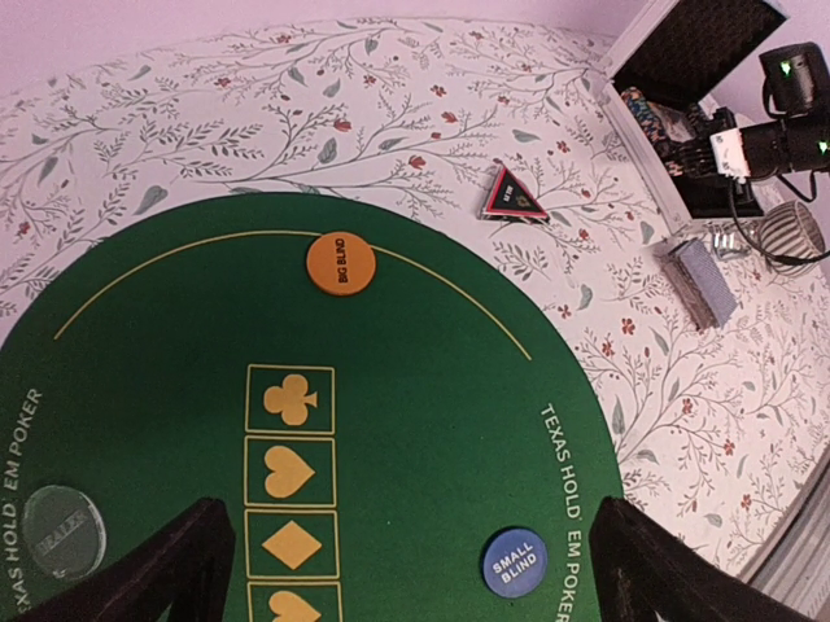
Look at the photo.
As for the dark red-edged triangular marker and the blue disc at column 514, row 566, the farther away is the dark red-edged triangular marker.
